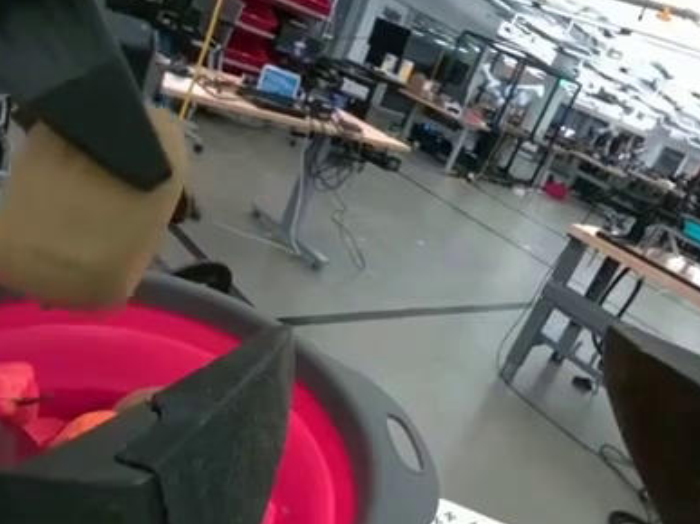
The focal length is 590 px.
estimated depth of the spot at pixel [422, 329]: 3.03 m.
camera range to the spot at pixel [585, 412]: 2.80 m.
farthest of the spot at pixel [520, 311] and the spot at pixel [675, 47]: The spot at pixel [675, 47].
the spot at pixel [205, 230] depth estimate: 3.11 m.
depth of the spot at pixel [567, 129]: 5.45 m.
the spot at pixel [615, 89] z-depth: 4.93 m.
